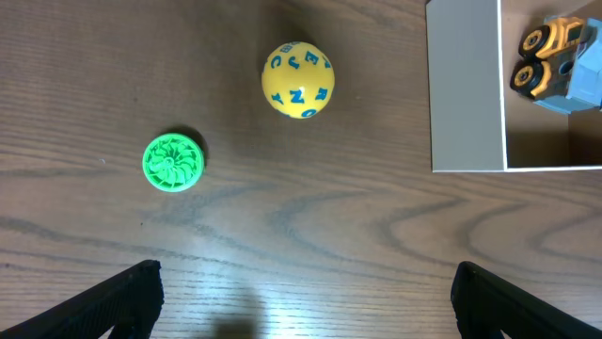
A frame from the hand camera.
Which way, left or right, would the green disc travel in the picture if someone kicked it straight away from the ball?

left

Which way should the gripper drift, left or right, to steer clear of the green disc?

right

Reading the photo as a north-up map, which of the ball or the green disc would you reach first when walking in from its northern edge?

the ball

